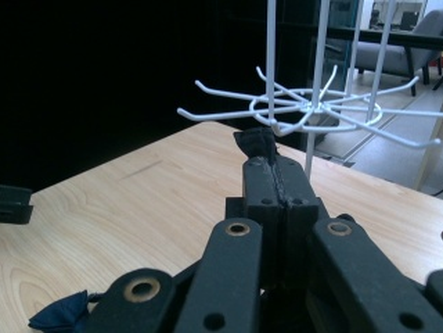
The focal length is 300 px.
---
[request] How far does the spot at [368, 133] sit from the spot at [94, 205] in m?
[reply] 2.11 meters
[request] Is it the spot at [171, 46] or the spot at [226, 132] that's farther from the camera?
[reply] the spot at [171, 46]
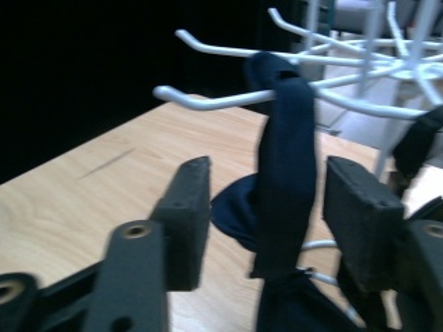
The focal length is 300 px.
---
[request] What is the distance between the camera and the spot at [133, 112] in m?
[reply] 1.36 meters
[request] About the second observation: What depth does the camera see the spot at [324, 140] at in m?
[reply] 0.45 meters
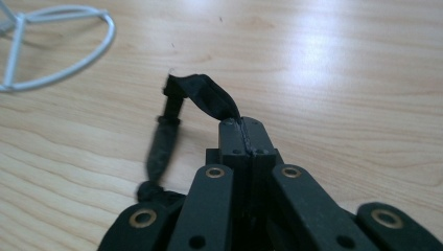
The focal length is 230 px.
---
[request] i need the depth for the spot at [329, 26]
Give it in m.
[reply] 0.22 meters
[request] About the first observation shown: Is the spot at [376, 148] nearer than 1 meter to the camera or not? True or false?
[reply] false
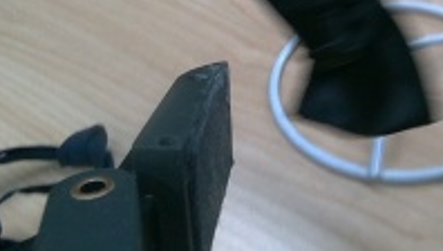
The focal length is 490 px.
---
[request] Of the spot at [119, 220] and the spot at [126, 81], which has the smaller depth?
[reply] the spot at [119, 220]
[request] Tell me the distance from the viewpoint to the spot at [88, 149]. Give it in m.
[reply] 0.26 meters
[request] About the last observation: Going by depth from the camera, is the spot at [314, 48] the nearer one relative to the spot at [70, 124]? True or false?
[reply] true
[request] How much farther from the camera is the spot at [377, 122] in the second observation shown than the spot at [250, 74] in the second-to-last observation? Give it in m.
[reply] 1.64 meters
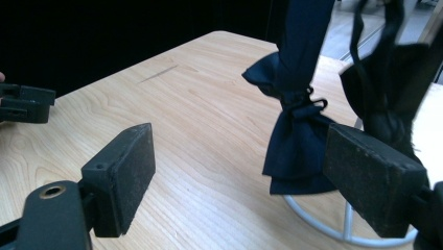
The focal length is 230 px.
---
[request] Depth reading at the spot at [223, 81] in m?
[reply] 0.39 meters
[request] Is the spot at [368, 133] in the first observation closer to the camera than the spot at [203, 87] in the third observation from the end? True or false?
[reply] false
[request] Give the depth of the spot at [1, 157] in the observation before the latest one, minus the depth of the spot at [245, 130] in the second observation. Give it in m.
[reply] -0.22 meters
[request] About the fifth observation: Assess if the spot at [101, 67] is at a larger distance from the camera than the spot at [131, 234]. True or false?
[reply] true
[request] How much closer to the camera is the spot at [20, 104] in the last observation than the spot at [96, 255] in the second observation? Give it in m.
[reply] 0.07 meters
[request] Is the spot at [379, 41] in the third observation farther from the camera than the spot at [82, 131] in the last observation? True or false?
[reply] false
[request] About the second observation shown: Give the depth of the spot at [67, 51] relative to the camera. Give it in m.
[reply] 1.04 meters
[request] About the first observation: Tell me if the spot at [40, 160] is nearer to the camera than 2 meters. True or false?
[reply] true
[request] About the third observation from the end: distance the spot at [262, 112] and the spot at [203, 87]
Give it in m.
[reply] 0.06 meters
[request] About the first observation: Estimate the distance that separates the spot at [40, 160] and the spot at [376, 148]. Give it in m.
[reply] 1.88 meters
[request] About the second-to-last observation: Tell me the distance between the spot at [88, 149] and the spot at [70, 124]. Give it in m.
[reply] 0.04 meters
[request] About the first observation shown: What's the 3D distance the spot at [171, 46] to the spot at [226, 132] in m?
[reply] 0.85 meters
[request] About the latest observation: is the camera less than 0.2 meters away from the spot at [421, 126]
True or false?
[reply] false
